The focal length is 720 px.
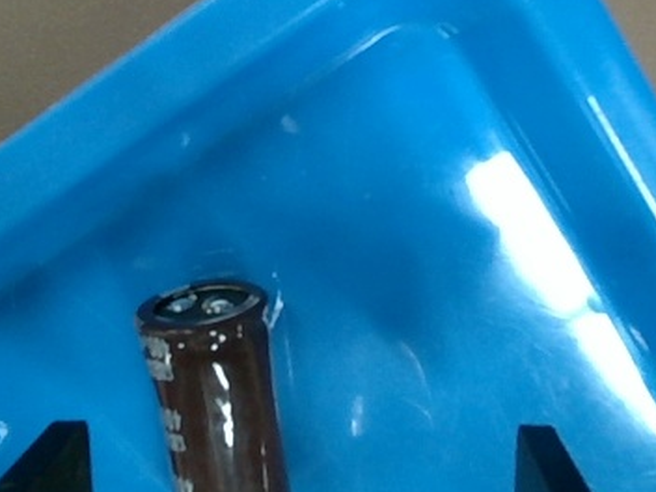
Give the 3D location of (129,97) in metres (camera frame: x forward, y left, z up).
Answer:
(0.136, 0.038, 0.028)

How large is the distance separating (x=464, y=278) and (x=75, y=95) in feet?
0.324

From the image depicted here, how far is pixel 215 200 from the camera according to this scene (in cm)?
17.3

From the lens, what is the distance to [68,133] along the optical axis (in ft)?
0.453

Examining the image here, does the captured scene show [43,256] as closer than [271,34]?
No

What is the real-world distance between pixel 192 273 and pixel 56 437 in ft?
0.161

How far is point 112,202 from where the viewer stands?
171 mm

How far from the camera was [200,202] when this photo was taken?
0.567ft

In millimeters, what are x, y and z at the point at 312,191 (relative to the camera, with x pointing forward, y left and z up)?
(172, 4, 13)

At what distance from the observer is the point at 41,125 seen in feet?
0.452

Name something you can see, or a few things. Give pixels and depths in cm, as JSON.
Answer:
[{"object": "brown electrolytic capacitor", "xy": [215, 429], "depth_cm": 15.7}]

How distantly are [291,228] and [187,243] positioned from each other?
0.083 feet

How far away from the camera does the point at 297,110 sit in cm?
16.7

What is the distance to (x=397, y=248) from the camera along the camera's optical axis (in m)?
0.176

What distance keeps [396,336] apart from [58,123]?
0.308ft

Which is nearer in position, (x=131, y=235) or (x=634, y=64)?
(x=634, y=64)

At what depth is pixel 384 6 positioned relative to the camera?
0.148m

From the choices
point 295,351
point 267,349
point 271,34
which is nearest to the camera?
point 271,34
